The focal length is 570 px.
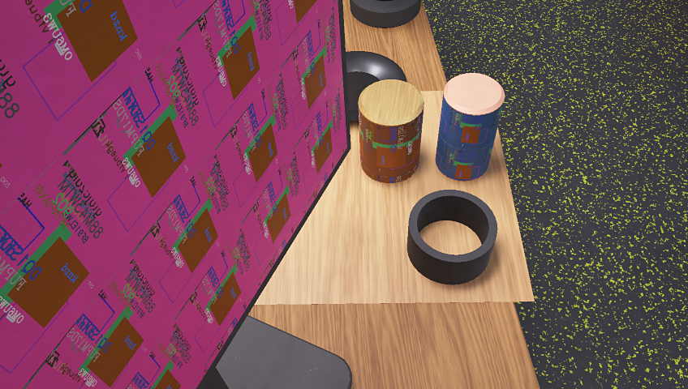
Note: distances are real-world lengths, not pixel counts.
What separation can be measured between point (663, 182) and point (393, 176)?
1360 millimetres

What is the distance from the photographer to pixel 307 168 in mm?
484

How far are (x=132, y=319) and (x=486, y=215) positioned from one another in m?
0.40

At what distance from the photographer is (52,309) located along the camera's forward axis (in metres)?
0.26

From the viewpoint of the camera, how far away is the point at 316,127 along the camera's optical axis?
0.47 metres

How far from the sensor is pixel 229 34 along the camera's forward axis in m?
0.31

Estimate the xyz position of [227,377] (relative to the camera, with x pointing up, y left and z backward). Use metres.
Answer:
(-0.179, 0.114, -0.557)

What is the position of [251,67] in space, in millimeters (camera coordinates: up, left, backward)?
(77, 56, -347)

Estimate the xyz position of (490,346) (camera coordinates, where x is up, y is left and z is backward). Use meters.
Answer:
(-0.153, -0.147, -0.574)

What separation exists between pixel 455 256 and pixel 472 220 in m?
0.08

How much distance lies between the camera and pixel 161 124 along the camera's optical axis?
0.934 ft

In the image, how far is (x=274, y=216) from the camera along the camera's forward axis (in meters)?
0.45

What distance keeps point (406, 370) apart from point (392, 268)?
11.6cm

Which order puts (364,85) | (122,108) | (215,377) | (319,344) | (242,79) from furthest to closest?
1. (364,85)
2. (319,344)
3. (215,377)
4. (242,79)
5. (122,108)

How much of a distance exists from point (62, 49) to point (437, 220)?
50.6cm

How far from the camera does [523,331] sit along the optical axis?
1449 millimetres

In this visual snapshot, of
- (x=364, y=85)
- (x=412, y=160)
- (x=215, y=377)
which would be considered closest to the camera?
(x=215, y=377)

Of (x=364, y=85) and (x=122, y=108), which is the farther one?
(x=364, y=85)

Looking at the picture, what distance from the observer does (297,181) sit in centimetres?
47.2

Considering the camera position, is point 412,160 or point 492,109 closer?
point 492,109

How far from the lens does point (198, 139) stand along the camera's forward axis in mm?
319

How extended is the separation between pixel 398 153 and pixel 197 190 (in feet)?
1.17
